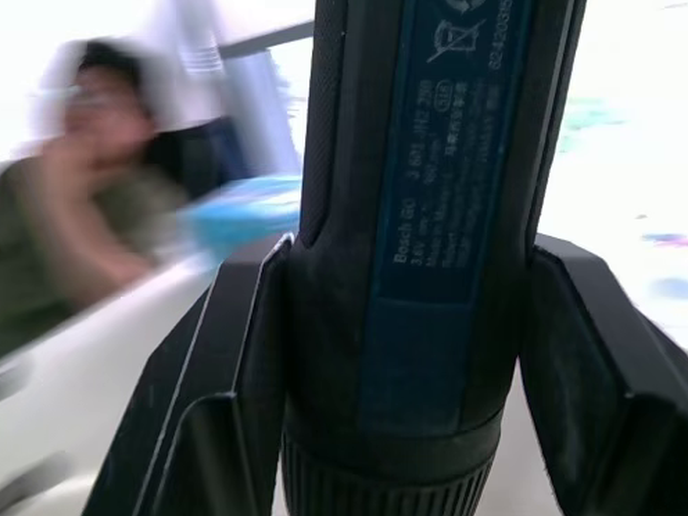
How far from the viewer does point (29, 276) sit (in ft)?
2.919

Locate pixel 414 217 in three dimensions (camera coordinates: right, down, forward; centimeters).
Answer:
(0.9, -0.5, 6.8)

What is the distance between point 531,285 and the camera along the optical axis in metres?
0.077

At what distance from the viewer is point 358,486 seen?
0.086m

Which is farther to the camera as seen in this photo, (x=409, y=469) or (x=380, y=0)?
(x=409, y=469)

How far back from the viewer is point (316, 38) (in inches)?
2.68

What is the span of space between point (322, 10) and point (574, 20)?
0.100 feet

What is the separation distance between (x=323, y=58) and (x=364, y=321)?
0.114 ft

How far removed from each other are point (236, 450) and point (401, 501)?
36 millimetres

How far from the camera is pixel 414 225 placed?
68 millimetres

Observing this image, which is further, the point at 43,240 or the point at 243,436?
the point at 43,240

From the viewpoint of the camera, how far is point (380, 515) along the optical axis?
0.289 feet

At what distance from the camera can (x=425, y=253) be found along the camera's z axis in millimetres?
70

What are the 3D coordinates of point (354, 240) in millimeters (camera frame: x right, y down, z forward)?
(1, -2, 70)

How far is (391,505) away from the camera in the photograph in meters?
0.087

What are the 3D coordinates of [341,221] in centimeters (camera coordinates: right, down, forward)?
(0.0, -0.5, 7.1)

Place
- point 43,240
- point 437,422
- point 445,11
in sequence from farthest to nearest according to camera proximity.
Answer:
point 43,240, point 437,422, point 445,11

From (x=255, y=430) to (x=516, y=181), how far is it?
44 mm

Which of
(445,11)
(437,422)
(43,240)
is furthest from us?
(43,240)

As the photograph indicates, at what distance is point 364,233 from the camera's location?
0.070 m

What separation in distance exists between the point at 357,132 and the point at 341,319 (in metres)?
0.026

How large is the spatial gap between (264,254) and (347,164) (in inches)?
0.87

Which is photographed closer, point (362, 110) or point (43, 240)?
point (362, 110)
